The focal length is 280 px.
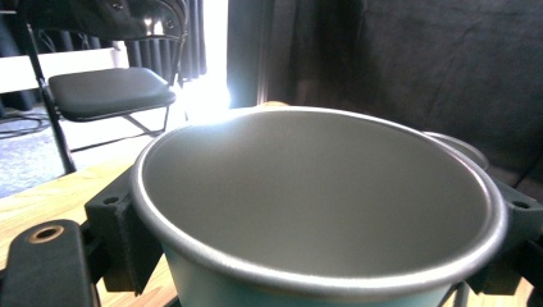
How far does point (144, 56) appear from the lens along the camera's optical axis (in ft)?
6.442

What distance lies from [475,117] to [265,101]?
0.947 metres

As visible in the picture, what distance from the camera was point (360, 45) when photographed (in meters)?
1.217

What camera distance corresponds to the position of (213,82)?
2419mm

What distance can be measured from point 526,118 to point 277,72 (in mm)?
1044

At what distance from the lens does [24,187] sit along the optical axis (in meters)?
1.134

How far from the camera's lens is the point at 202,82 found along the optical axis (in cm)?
238.9

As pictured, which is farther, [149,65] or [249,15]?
[149,65]

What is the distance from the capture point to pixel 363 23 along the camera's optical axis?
118.2 cm

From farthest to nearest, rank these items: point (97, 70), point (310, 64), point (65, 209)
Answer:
point (310, 64) > point (97, 70) > point (65, 209)

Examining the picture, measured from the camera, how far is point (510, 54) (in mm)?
924

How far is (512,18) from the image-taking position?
903 mm

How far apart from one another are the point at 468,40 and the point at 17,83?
1.952 meters

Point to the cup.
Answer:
(320, 192)

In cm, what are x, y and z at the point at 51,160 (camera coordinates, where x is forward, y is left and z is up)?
(130.0, 103.7, -3.2)

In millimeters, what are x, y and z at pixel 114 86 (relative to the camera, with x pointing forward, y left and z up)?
(983, 559, 240)

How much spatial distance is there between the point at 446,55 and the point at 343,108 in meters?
0.477

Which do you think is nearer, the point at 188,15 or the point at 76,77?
the point at 76,77
